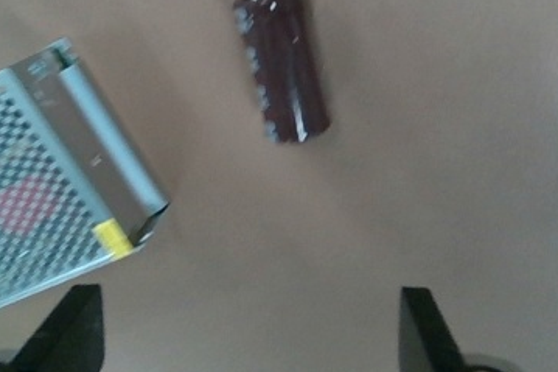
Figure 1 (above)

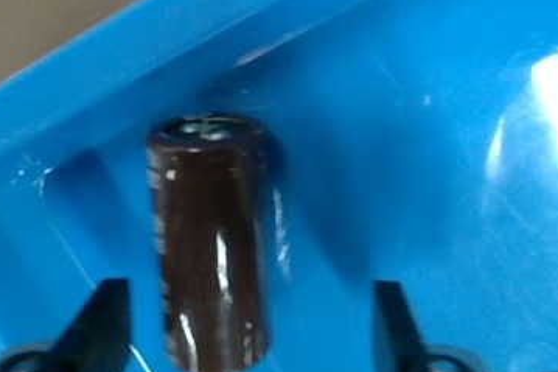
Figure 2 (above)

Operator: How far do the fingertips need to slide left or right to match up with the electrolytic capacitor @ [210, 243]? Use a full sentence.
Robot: Seen from the wrist camera, the electrolytic capacitor @ [210, 243] is offset from the fingertips by 0.007 metres to the left.
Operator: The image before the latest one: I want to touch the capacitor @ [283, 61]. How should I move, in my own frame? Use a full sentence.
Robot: Relative to the jaws and in their own frame, the capacitor @ [283, 61] is 0.008 metres to the right, 0.070 metres up and 0.095 metres forward.
